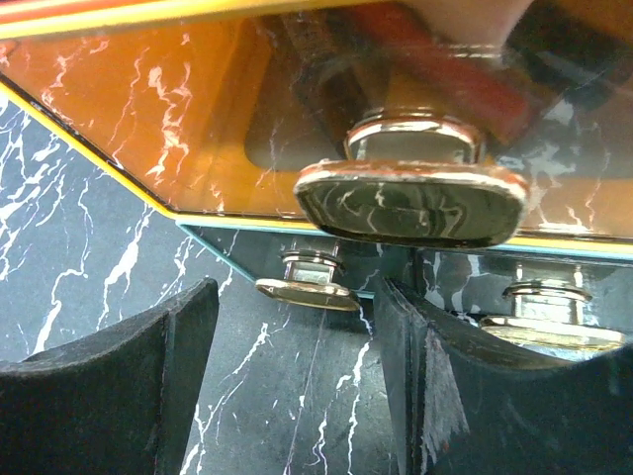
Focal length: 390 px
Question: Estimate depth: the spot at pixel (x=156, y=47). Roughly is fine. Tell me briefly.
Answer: Around 0.06 m.

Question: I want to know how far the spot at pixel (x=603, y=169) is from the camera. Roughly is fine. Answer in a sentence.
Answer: Its depth is about 0.07 m.

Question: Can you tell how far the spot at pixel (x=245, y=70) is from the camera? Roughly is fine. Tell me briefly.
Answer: Somewhere near 0.06 m.

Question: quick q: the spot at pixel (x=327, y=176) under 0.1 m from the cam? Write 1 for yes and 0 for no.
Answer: 1

